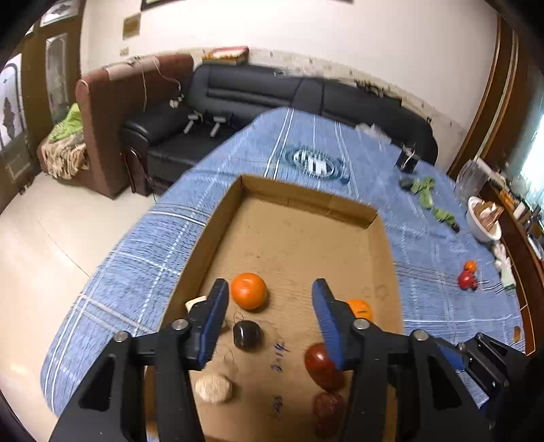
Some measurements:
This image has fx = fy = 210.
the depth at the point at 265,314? About 19 cm from the camera.
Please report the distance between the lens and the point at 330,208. Estimated at 28 cm.
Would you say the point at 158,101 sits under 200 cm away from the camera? yes
